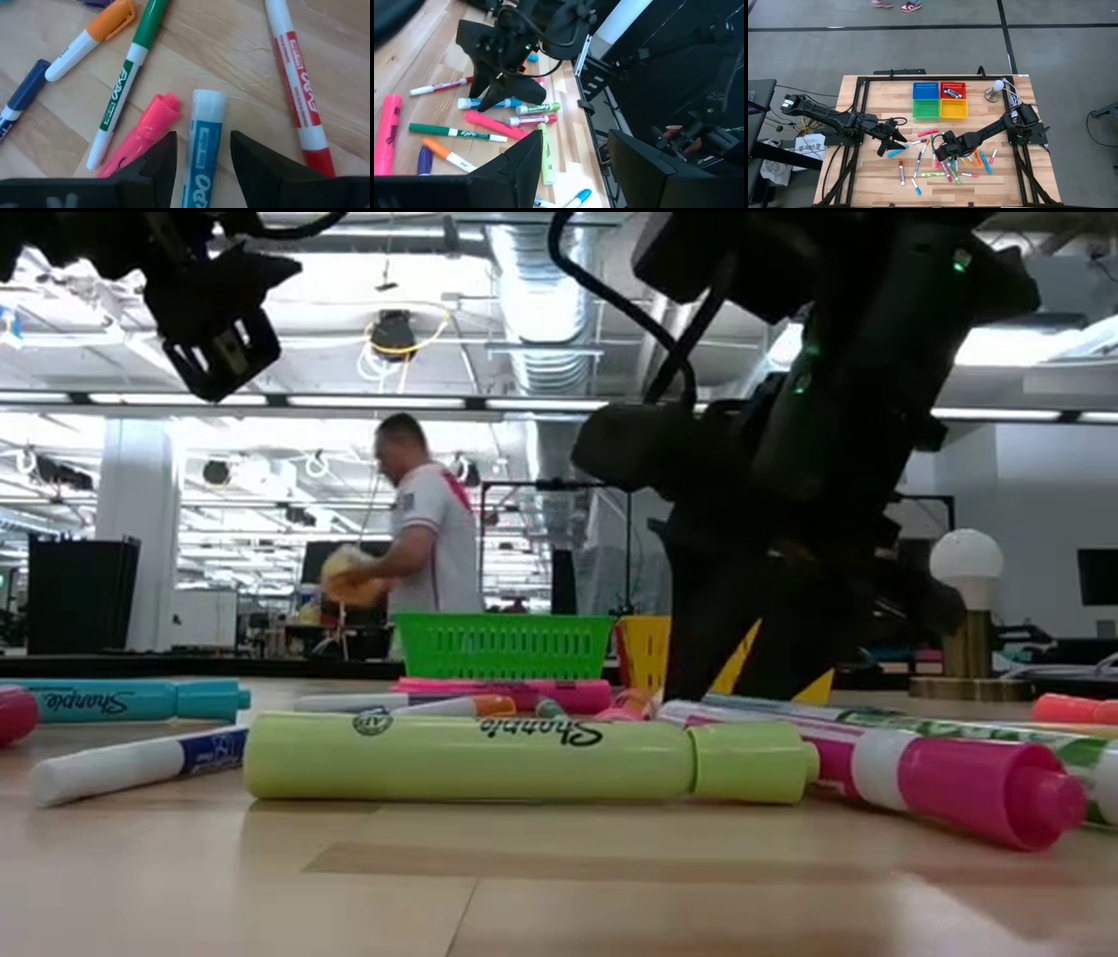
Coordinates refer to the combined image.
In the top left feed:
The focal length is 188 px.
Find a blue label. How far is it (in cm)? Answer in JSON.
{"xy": [204, 143], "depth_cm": 9.6}
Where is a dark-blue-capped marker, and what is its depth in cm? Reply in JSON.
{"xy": [23, 91], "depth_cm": 14.3}
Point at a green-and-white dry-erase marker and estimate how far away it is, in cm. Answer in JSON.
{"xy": [124, 80], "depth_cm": 11.8}
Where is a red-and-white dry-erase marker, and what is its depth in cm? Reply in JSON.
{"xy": [294, 80], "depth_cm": 9.4}
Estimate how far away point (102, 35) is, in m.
0.126
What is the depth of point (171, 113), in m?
0.107
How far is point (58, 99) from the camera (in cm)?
14.5
